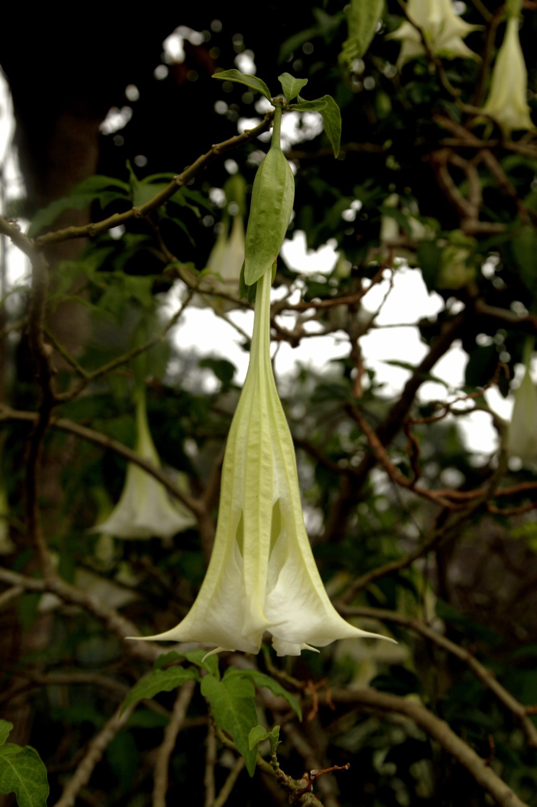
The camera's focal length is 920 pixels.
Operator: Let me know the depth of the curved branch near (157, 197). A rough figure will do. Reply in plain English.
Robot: It's 48 centimetres away.
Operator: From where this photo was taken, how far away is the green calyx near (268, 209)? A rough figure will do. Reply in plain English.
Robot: Approximately 47 centimetres.
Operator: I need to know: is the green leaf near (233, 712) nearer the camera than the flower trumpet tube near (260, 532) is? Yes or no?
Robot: no
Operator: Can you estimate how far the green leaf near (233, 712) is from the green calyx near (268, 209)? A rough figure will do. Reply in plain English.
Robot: The distance is about 28 centimetres.
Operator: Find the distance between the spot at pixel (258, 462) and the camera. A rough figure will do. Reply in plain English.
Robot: About 45 centimetres.
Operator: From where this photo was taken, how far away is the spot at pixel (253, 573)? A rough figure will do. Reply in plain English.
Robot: The camera is 43 centimetres from the spot at pixel (253, 573).
